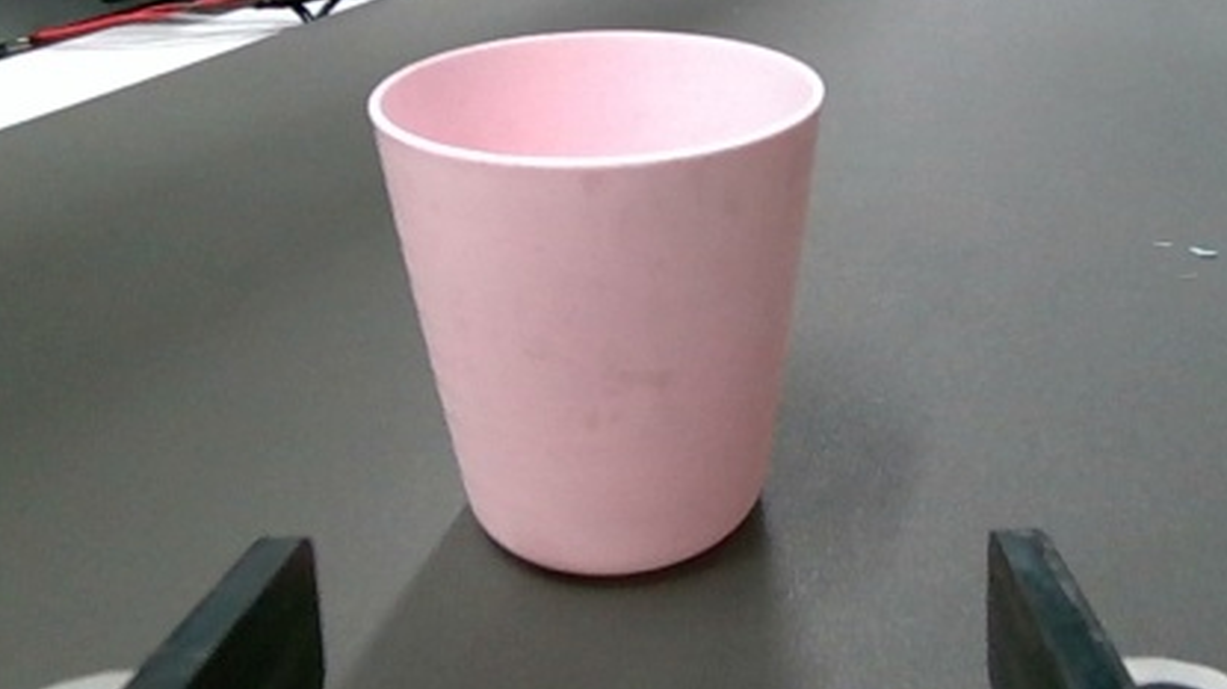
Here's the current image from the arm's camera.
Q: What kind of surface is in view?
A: It is a plain, dark grey, flat surface, like a tabletop.
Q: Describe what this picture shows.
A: An upright pink cup stands on a grey surface between two dark gripper fingers, with some red and black cables at the top left.
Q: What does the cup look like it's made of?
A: It looks like it's made of matte plastic.
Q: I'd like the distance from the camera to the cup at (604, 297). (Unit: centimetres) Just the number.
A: 16.9
